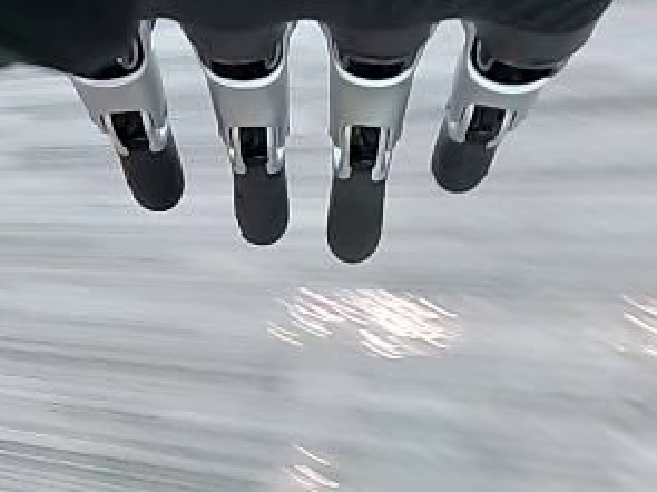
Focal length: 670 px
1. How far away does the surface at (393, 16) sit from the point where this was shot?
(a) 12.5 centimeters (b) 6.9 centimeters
(b)
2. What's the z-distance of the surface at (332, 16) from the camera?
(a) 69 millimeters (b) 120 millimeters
(a)
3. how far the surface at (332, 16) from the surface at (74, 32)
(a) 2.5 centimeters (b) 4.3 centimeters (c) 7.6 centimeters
(a)
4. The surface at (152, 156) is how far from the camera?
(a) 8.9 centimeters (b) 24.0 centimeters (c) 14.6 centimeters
(c)
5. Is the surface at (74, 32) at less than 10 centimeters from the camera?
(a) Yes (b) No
(a)
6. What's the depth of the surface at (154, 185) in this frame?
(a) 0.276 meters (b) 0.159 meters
(b)
